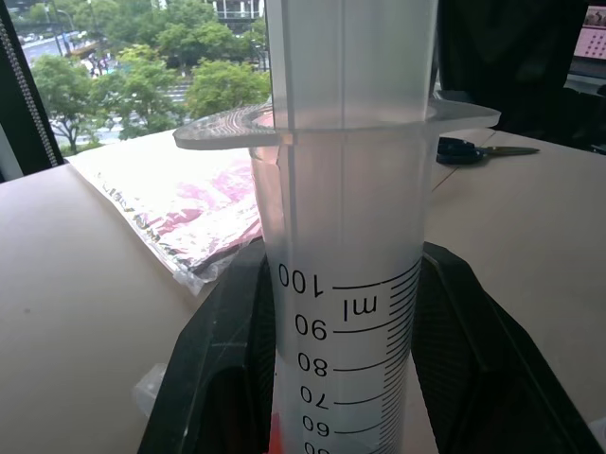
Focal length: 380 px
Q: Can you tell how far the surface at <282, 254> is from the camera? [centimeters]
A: ~7.4 centimetres
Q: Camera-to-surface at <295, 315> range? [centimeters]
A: ~7.8 centimetres
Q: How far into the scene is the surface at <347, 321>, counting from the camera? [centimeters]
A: ~7.4 centimetres
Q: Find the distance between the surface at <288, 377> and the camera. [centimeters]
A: ~8.9 centimetres
